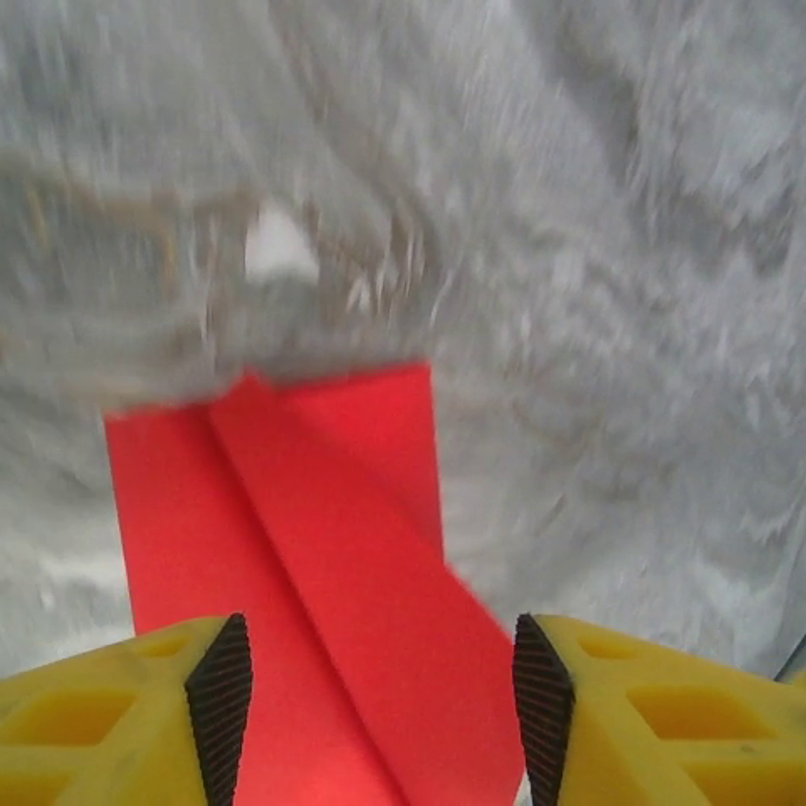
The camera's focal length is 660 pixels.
From the fingertips, the distance to the paper at [314, 504] comes to 7.0 cm.
